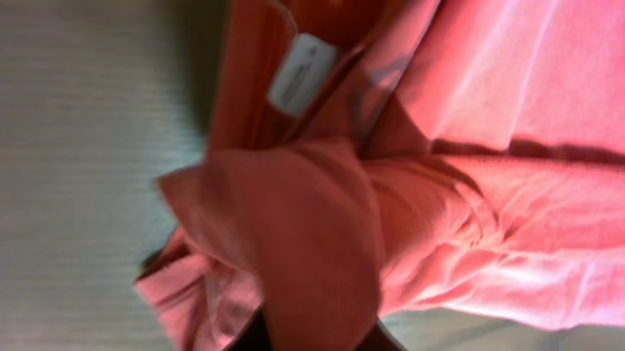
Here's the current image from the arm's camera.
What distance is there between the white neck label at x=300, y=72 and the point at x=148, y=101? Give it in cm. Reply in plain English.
~6.2 cm
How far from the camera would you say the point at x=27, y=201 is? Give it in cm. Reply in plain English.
13.4 cm or so.
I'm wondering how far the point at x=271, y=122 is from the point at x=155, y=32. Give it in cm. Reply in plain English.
I'd say 5.5 cm.
